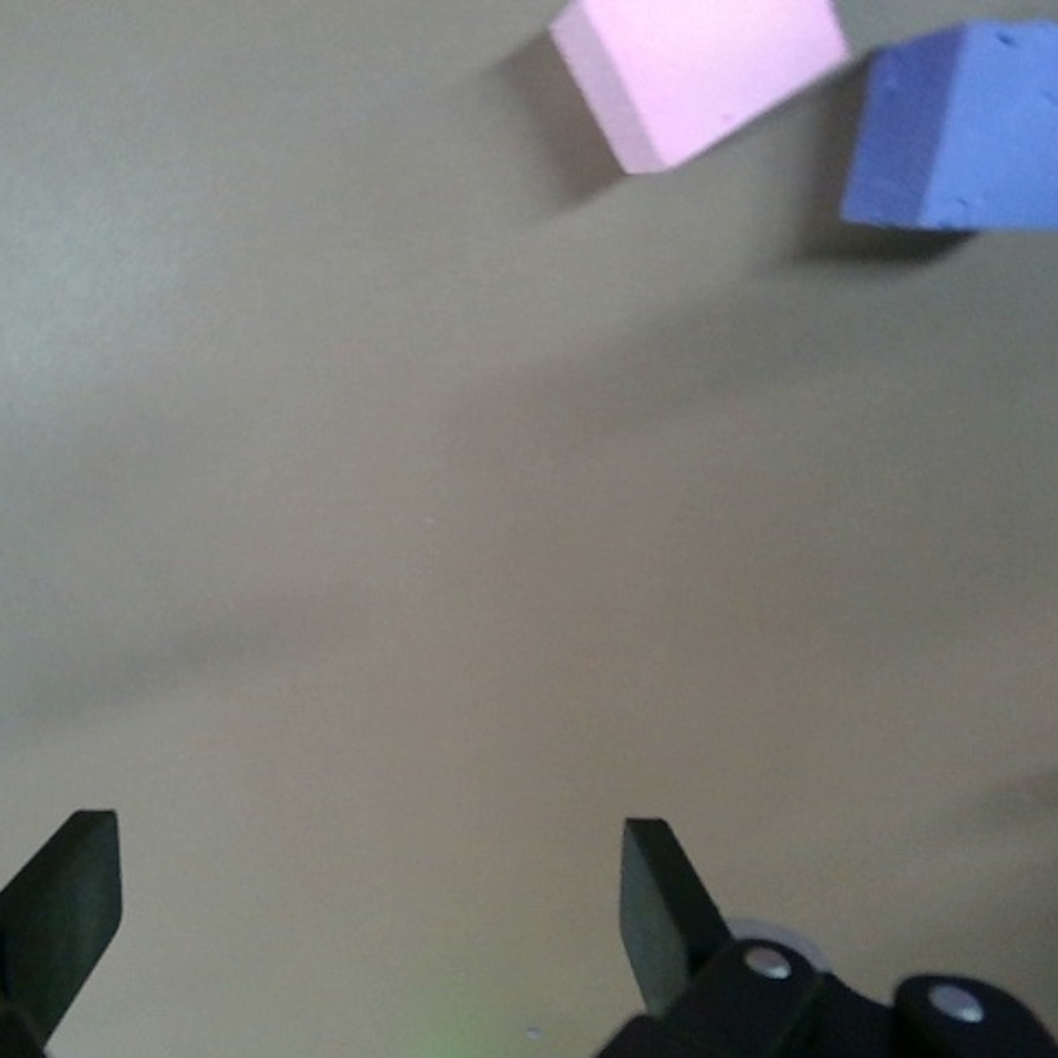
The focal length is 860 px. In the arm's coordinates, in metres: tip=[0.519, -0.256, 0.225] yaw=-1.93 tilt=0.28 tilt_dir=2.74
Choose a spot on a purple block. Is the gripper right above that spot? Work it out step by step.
Purple block: at (979, 131)
Spot straight below the gripper: (407, 492)
Offset right in the picture ~ 0.190 m
Offset up in the picture ~ 0.140 m
Picture right, in the arm's axes = (cos(yaw), sin(yaw)) = (cos(-1.93), sin(-1.93)) = (-0.352, -0.936)
Picture up, in the arm's axes = (-sin(yaw), cos(yaw)) = (0.936, -0.352)
Move = offset right * picture right + offset up * picture up = 0.190 * (-0.352, -0.936) + 0.140 * (0.936, -0.352) = (0.064, -0.227) m
New position = tip + move = (0.519, -0.256) + (0.064, -0.227) = (0.583, -0.483) m
Length of the move = sqrt(0.064**2 + (-0.227)**2) = 0.236 m
Lined up (within 0.02 m)? 0.236 >= 0.02, so no
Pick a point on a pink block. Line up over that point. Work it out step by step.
Pink block: at (695, 67)
Spot straight below the gripper: (407, 492)
Offset right in the picture ~ 0.096 m
Offset up in the picture ~ 0.159 m
Picture right, in the arm's axes = (cos(yaw), sin(yaw)) = (cos(-1.93), sin(-1.93)) = (-0.352, -0.936)
Picture up, in the arm's axes = (-sin(yaw), cos(yaw)) = (0.936, -0.352)
Move = offset right * picture right + offset up * picture up = 0.096 * (-0.352, -0.936) + 0.159 * (0.936, -0.352) = (0.115, -0.146) m
New position = tip + move = (0.519, -0.256) + (0.115, -0.146) = (0.634, -0.402) m
Length of the move = sqrt(0.115**2 + (-0.146)**2) = 0.186 m
Already lined up (within 0.02 m)? 0.186 >= 0.02, so no
